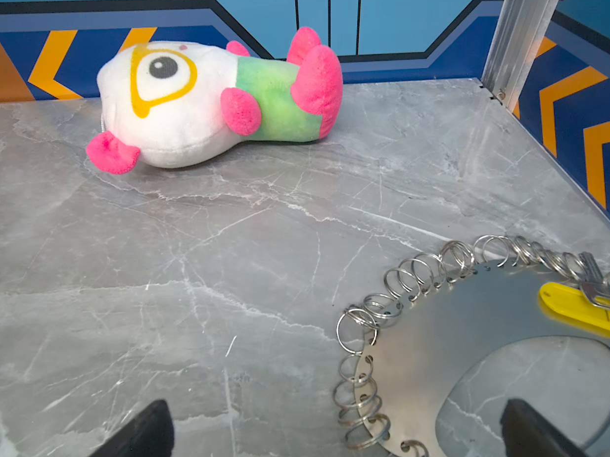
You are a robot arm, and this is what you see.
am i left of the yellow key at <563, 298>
yes
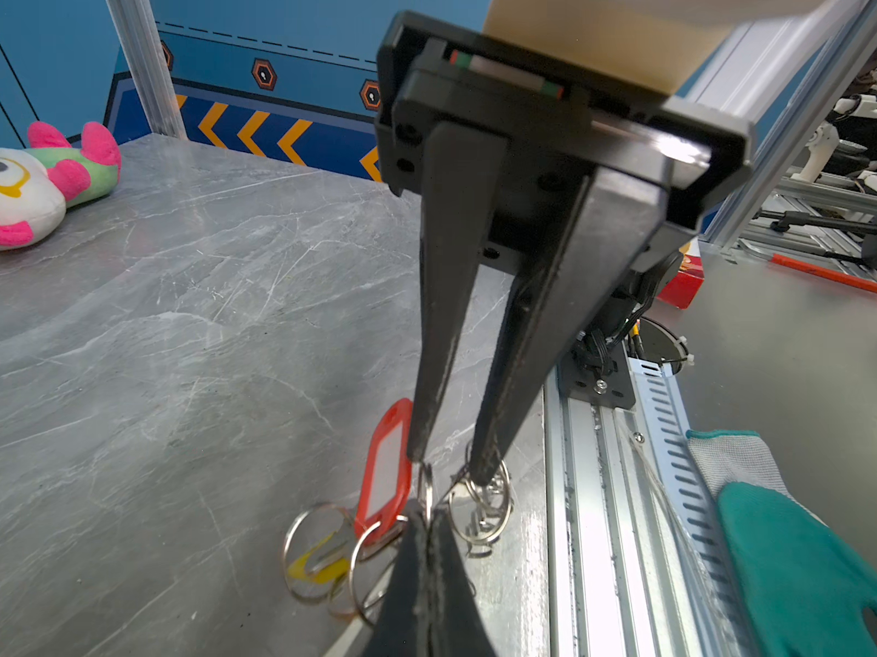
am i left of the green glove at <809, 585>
yes
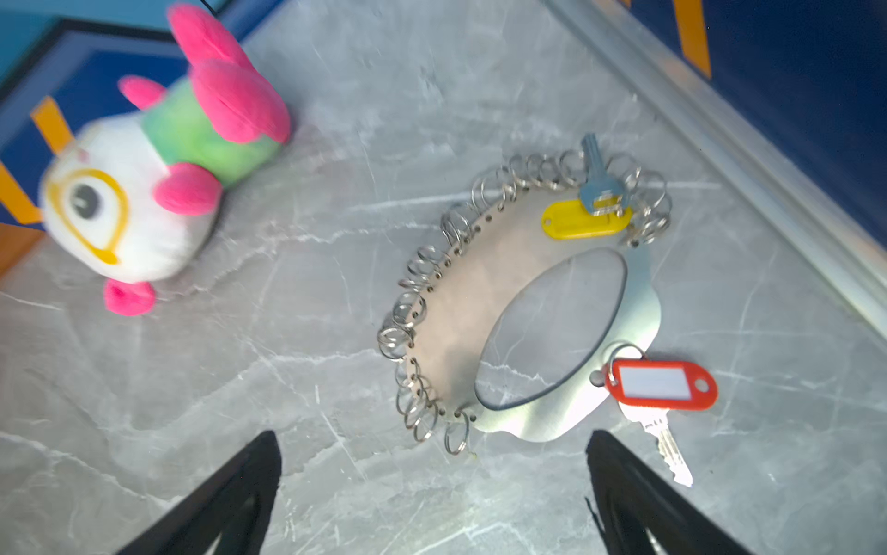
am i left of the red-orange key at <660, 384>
yes
